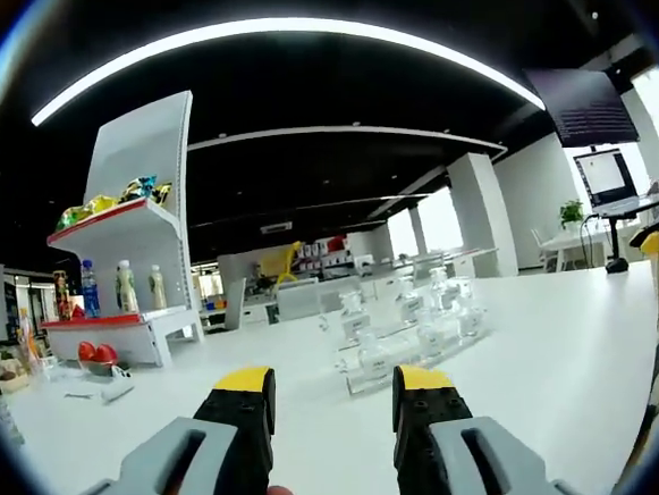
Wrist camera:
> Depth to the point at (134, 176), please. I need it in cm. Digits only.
87.0
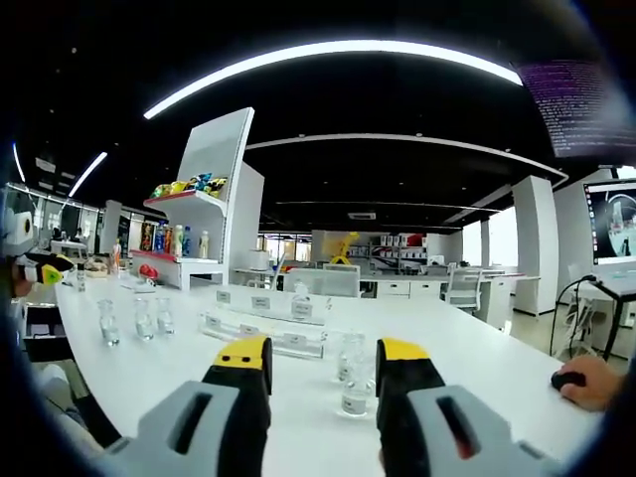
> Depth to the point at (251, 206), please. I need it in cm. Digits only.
362.1
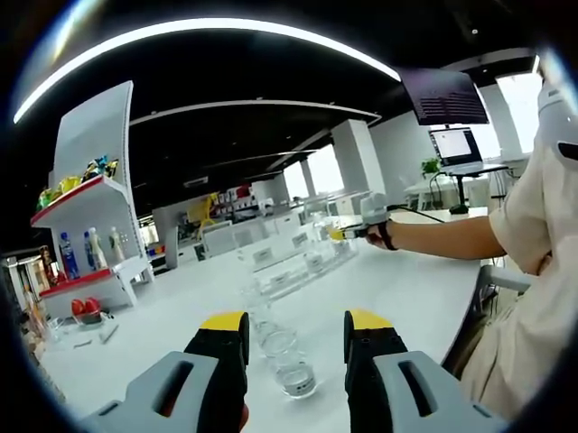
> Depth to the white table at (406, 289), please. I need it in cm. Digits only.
30.3
